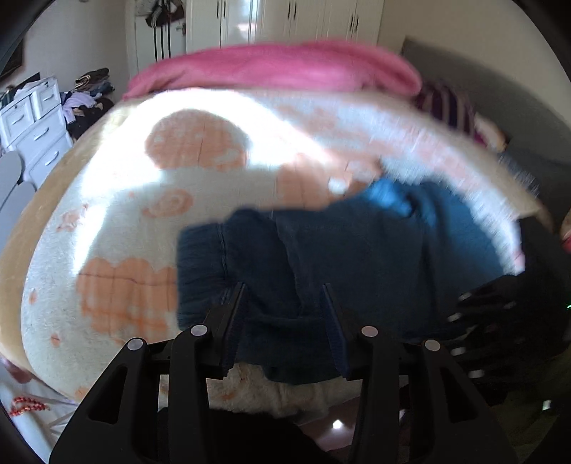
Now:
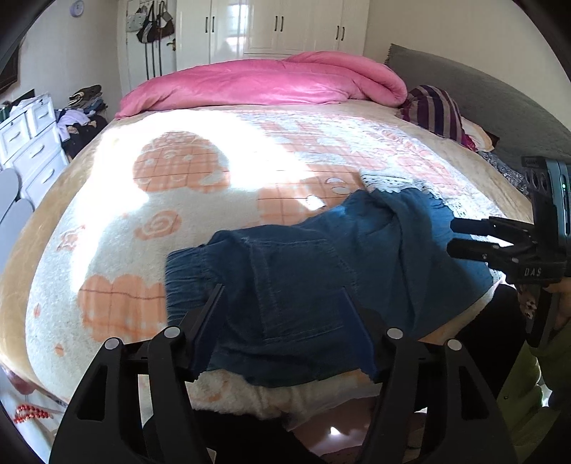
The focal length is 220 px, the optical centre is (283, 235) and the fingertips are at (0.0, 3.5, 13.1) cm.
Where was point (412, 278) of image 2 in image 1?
[435, 270]
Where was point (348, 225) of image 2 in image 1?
[374, 212]
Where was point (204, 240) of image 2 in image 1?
[219, 219]
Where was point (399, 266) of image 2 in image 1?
[422, 257]
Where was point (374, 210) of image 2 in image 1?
[397, 199]
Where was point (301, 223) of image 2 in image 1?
[323, 206]
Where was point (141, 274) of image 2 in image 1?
[148, 257]
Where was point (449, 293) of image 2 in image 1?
[467, 288]
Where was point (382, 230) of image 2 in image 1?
[407, 220]
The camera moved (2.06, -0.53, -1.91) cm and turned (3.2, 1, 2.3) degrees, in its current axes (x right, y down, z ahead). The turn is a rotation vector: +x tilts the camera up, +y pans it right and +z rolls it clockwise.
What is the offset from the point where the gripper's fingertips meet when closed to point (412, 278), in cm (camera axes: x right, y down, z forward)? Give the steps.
Match in image 1: (435, 270)
Lens distortion: too large to triangulate
Depth: about 23.6 cm
Right of the camera: about 16.1 cm
Down from the camera: about 5.3 cm
Offset = (right, down, depth) - fingertips = (16.1, 5.3, 23.6) - (0.0, 3.5, 13.1) = (16.1, 1.8, 10.5) cm
Between the fingers? no
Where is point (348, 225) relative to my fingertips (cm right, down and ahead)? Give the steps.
Match in image 1: (374, 212)
Lens distortion: too large to triangulate
Depth: about 27.9 cm
Right of the camera: about 8.5 cm
Down from the camera: about -1.3 cm
Offset = (right, down, depth) - fingertips = (8.5, -1.3, 27.9) - (0.0, 3.5, 13.1) = (8.5, -4.8, 14.8) cm
Between the fingers? no
